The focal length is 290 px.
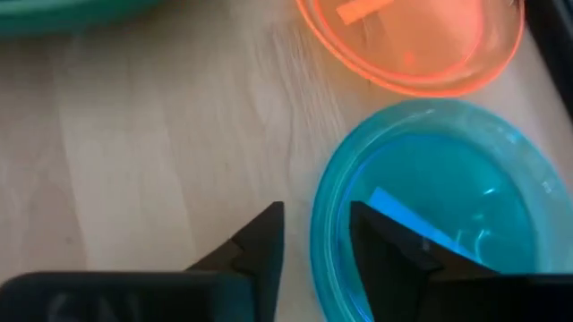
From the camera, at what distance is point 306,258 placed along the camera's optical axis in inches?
5.79

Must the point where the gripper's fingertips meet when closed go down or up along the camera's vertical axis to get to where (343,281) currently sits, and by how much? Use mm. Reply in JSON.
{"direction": "down", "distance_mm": 40}

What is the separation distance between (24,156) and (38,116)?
0.020 m

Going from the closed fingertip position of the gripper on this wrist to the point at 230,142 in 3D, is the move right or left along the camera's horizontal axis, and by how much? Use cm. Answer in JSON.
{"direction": "left", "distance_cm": 4.1}

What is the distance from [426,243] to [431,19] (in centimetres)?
18.1

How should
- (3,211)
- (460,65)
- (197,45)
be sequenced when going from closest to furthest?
(3,211), (197,45), (460,65)

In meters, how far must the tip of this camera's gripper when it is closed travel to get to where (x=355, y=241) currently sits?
0.019

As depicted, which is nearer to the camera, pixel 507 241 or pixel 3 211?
pixel 3 211

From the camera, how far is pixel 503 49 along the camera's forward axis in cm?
18.9

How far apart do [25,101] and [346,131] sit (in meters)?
0.162

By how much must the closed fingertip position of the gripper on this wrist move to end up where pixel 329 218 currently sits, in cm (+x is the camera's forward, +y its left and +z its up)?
(4.2, -1.1, -1.0)

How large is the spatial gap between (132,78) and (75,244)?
0.085m

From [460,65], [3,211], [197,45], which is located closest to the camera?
[3,211]

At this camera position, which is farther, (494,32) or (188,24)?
(494,32)

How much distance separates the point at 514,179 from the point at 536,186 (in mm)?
13

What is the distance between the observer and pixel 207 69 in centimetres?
15.8

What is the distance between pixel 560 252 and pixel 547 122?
0.087 meters

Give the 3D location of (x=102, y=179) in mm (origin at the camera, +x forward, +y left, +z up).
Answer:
(137, 88, -7)

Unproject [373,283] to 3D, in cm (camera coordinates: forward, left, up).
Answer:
(8.3, -2.5, -3.5)

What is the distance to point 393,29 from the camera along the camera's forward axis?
187 millimetres

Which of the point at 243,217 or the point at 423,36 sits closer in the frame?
the point at 243,217

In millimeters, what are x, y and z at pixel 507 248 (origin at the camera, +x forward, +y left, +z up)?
(166, -127, -49)

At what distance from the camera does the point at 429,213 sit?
0.163m

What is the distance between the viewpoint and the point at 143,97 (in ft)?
0.487

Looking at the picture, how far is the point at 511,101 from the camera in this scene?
192 mm

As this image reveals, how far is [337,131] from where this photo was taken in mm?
165

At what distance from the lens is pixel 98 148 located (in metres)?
0.139
